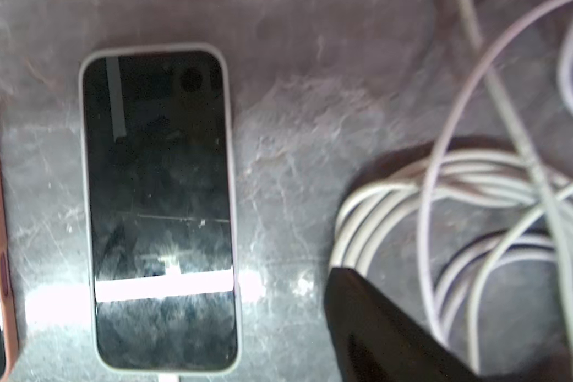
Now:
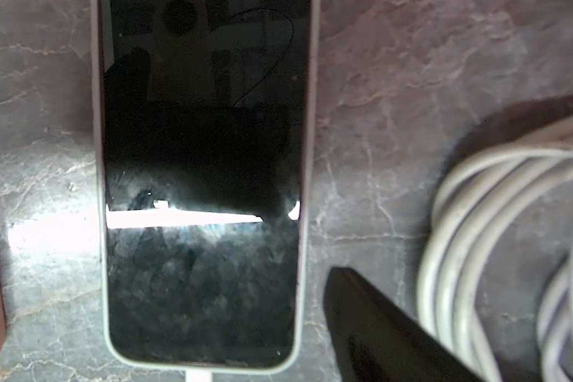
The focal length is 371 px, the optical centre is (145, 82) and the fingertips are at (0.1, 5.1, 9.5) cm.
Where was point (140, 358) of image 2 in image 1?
[121, 365]
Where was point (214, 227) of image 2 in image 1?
[170, 253]
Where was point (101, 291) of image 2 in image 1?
[90, 311]
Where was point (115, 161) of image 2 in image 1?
[98, 205]
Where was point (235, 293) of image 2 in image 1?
[190, 306]
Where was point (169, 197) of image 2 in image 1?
[136, 231]
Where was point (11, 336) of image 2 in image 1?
[22, 355]
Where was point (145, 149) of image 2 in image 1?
[118, 194]
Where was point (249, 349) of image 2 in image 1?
[204, 354]
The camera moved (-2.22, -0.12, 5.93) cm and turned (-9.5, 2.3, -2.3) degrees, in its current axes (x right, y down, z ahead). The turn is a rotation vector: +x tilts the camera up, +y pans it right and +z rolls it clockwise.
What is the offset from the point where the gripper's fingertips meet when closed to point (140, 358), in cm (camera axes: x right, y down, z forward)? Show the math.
Match in image 1: (121, 365)
Lens distortion: small
Without the rotation = (121, 365) rotated by (9.5, -2.3, 2.3) degrees = (100, 277)
Shift in y = 277 - 358 = -81 px
Pixels from centre = 277 - 82 = 195 px
Depth = (focal length * move down - pixels from centre * move ahead) / shift = (371 * (-0.12) - 195 * 5.93) / (-81) = (-44.52 - 1156.35) / (-81) = -1200.87 / (-81) = 14.8 cm
Right of the camera: about -0.2 cm
Down from the camera: about 10.3 cm
Offset = (right, down, depth) - fingertips = (-0.2, 10.3, 14.8) - (0.1, 5.1, 9.5) = (-0.3, 5.2, 5.3) cm
Between the fingers? no
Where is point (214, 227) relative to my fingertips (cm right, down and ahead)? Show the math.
Match in image 1: (170, 253)
Lens distortion: small
Without the rotation = (170, 253) rotated by (9.5, -2.3, 2.3) degrees = (149, 183)
Shift in x = 149 - 214 = -65 px
Pixels from centre = 149 - 145 = 4 px
Depth = (focal length * move right - pixels from centre * move ahead) / shift = (371 * (-2.22) - 4 * 5.93) / (-65) = (-823.62 - 23.72) / (-65) = -847.34 / (-65) = 13.0 cm
Right of the camera: about 2.4 cm
Down from the camera: about 4.7 cm
Offset = (right, down, depth) - fingertips = (2.4, 4.7, 13.0) - (0.1, 5.1, 9.5) = (2.3, -0.4, 3.5) cm
Between the fingers? no
